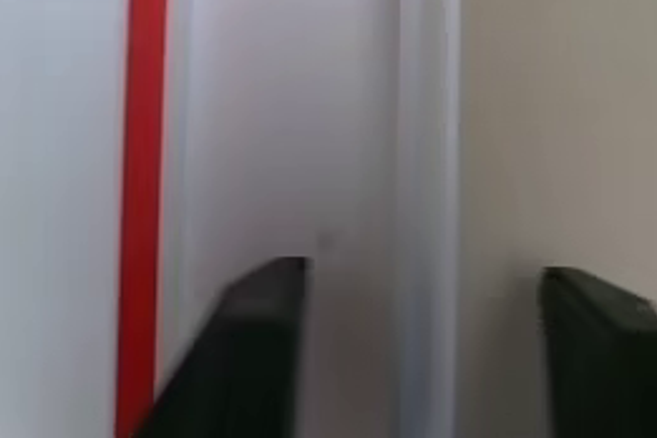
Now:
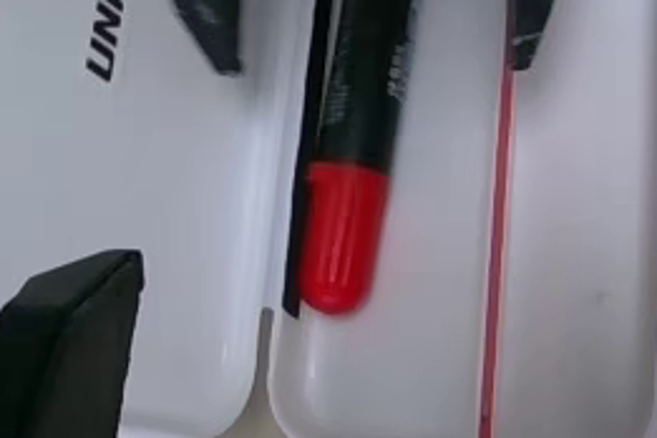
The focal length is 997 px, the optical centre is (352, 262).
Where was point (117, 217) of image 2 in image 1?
out of view
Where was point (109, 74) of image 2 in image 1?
out of view
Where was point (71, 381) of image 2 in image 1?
on the gripper
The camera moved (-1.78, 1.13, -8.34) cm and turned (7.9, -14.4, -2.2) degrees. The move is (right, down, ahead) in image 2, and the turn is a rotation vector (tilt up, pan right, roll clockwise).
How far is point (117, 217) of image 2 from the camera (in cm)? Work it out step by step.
Match in image 1: out of view, so can't triangulate
Depth by eye ≈ 20.8 cm
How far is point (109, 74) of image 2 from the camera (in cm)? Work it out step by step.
Match in image 1: out of view, so can't triangulate
Depth by eye ≈ 21.0 cm
